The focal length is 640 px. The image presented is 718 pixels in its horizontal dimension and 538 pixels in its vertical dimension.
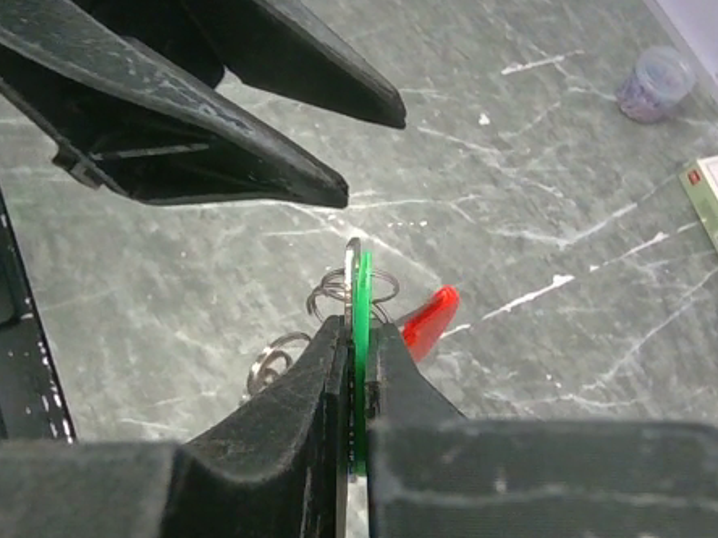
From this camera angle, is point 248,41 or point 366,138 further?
point 366,138

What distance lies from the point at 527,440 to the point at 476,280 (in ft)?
1.76

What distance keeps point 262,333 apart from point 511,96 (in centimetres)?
34.9

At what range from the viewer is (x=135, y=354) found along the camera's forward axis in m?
0.50

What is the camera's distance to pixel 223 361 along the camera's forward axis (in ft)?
1.67

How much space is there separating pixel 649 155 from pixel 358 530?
2.201 ft

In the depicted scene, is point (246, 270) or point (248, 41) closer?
point (248, 41)

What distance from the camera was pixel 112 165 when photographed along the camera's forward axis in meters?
0.20

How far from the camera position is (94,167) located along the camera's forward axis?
0.645ft

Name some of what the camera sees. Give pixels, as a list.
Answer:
- green key (364, 283)

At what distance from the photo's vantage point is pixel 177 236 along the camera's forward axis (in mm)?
543

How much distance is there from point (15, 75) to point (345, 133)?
44.6 centimetres

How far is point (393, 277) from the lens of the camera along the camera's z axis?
551mm

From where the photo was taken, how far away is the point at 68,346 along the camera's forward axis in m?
0.50

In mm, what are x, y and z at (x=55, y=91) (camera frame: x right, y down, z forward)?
(-84, -49, 178)

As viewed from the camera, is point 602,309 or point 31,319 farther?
point 602,309

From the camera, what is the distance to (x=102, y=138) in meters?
0.19

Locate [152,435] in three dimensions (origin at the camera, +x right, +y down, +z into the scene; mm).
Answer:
(-153, 124, 484)
